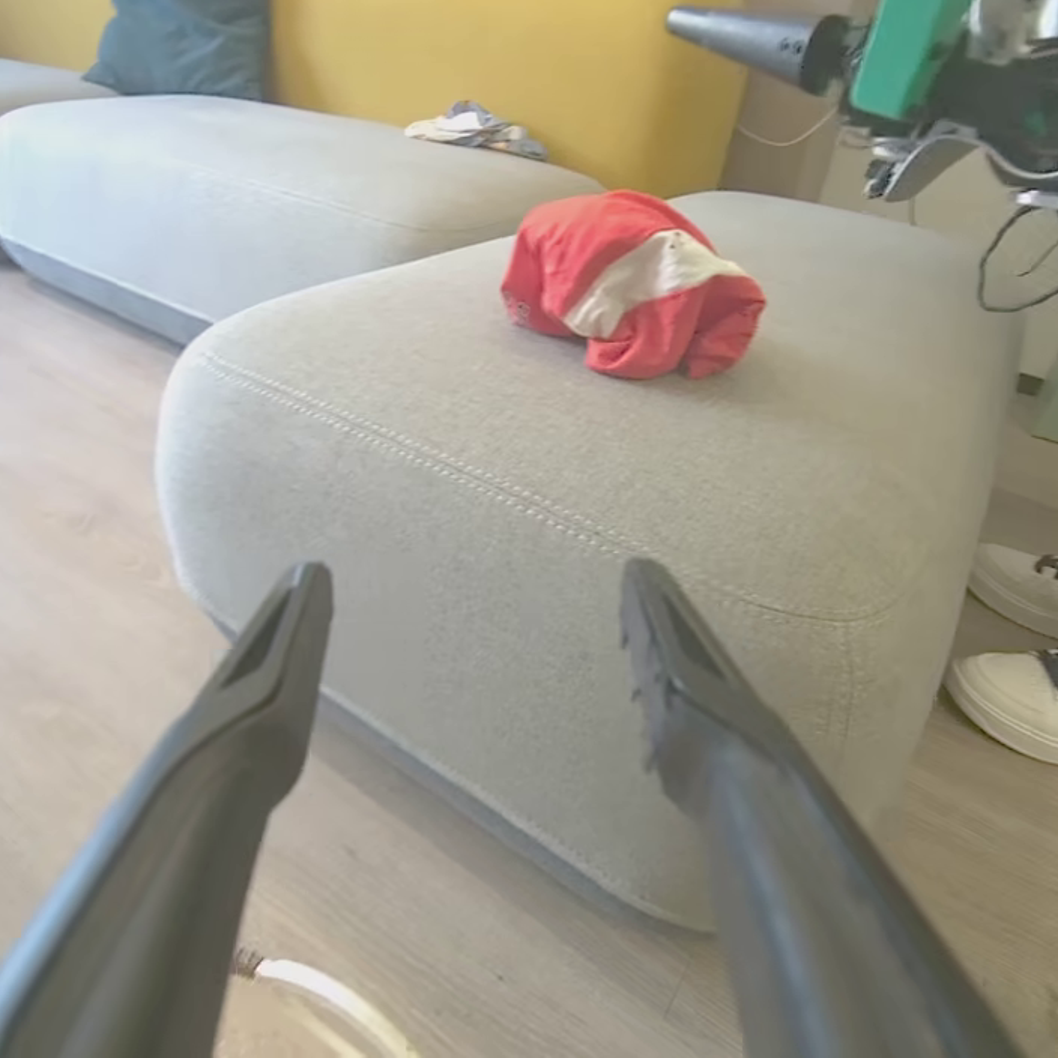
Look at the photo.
required jaw opening for the garment at <618, 278> = 10.6 centimetres.
more distant of the teal cushion / the garment at <618, 278> = The teal cushion.
distance between the garment at <618, 278> and the teal cushion at <184, 38> = 156.0 centimetres.
